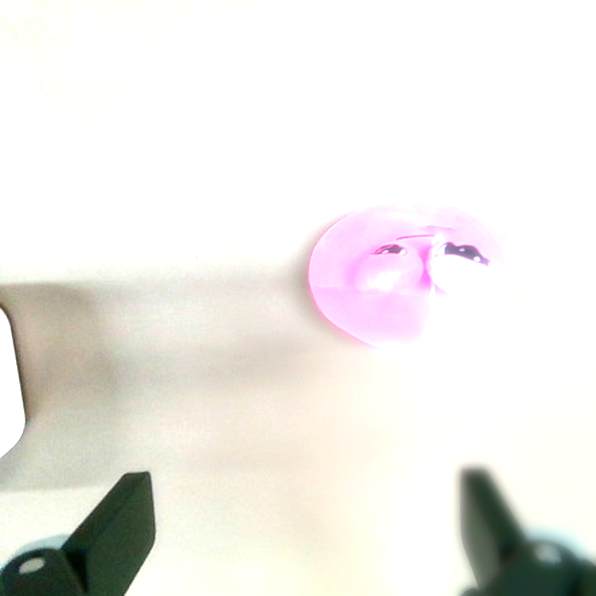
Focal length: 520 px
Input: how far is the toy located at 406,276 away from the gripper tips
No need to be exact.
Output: Distance from the claw tips to the toy located at 406,276 is estimated at 26 centimetres.
